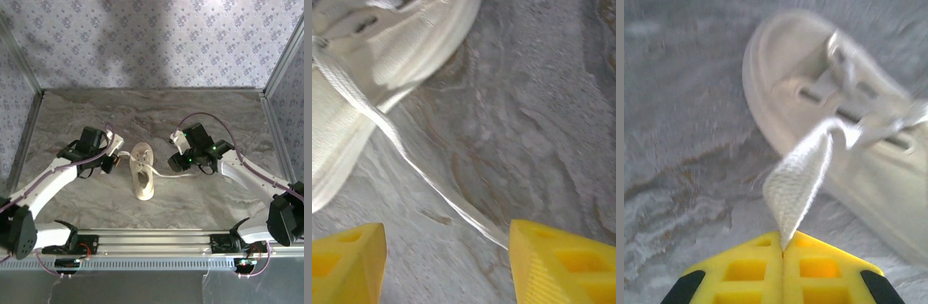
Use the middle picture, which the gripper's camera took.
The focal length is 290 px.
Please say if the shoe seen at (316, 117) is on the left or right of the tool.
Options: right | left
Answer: left
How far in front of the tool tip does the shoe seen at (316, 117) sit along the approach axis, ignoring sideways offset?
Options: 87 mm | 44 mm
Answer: 87 mm
